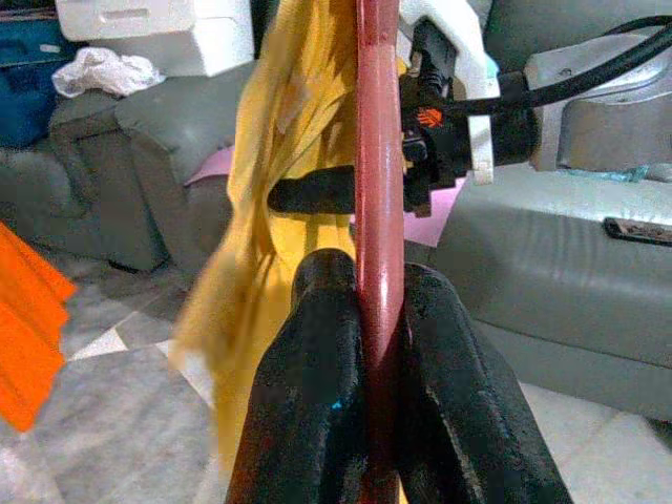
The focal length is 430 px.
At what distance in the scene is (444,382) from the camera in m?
0.06

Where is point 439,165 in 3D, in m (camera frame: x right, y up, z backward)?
(0.054, 0.046, -0.232)

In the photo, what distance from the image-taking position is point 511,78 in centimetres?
22.8

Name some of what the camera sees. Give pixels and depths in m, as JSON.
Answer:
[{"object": "pink bar", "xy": [377, 156], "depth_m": 0.082}]

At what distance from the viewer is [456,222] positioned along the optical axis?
83.4 cm

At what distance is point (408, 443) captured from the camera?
0.07 meters

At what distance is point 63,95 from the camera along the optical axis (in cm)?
99.8

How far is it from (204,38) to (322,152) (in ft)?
3.32

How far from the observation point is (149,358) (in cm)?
104.9

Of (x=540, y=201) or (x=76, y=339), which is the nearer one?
(x=540, y=201)

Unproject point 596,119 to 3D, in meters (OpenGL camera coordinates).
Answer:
(0.130, 0.067, -0.216)

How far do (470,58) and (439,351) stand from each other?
0.19 m

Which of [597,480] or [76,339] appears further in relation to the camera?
[76,339]

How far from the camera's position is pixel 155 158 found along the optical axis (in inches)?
38.12

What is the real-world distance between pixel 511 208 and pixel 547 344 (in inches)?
11.36

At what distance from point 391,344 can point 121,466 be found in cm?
98.3

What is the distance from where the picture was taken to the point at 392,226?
77 mm

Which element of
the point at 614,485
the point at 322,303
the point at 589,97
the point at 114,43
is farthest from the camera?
the point at 114,43
